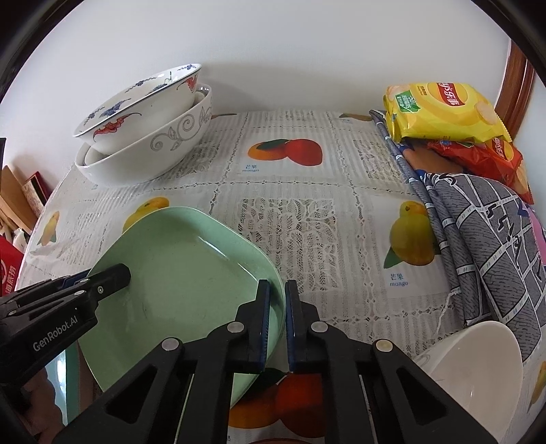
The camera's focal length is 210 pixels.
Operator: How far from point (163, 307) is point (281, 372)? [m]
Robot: Just about 0.096 meters.
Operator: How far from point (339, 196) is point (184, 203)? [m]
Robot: Just about 0.145 meters.
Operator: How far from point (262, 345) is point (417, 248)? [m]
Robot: Just about 0.155 meters.
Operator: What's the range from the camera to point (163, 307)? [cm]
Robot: Around 13.3 centimeters.
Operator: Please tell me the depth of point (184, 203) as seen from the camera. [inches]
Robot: Close to 7.2 inches.
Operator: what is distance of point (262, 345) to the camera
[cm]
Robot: Depth: 7.1 centimeters.
